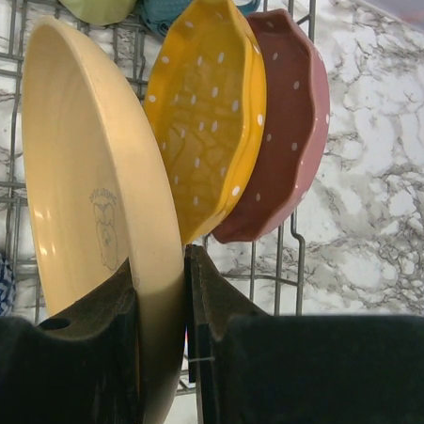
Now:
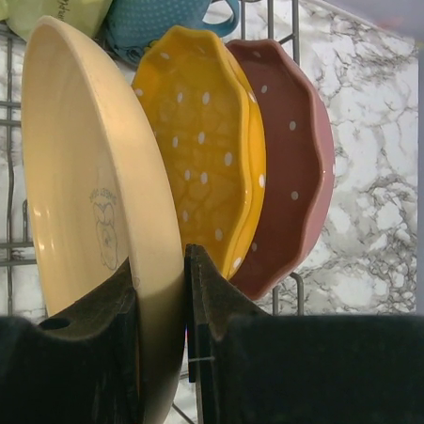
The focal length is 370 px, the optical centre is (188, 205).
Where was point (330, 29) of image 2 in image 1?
[352, 20]
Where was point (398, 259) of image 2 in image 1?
[409, 247]
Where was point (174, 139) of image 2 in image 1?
[192, 98]
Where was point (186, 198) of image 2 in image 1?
[199, 147]
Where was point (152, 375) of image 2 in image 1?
on the gripper
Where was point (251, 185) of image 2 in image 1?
[249, 120]
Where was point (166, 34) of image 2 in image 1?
[191, 4]
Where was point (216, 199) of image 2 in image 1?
[223, 141]
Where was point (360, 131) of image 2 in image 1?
[377, 118]
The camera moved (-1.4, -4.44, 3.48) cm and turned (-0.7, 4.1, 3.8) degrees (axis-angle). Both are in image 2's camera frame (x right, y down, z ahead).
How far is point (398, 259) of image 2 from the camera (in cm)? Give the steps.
In image 1: (409, 247)
Lens distortion: small
Corrected for the turn = (409, 247) rotated by (0.7, -4.1, -3.8) degrees = (376, 228)
Shift in y = 228 - 259 = -31 px
Pixels from centre = 228 - 205 = 23 px
Depth = (focal length * move down - pixels from centre * move ahead) / shift = (370 * (-4.44) - 23 * 3.48) / (-31) = (-1642.8 - 80.04) / (-31) = -1722.84 / (-31) = 55.6 cm
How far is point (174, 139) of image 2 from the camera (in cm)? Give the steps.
In image 1: (192, 98)
Lens distortion: small
Corrected for the turn = (192, 98) rotated by (0.7, -4.1, -3.8) degrees = (158, 94)
Shift in y = 94 - 139 = -45 px
Pixels from centre = 94 - 205 = -111 px
Depth = (focal length * move down - pixels from centre * move ahead) / shift = (370 * (-4.44) - (-111) * 3.48) / (-45) = (-1642.8 - (-386.28)) / (-45) = -1256.52 / (-45) = 27.9 cm
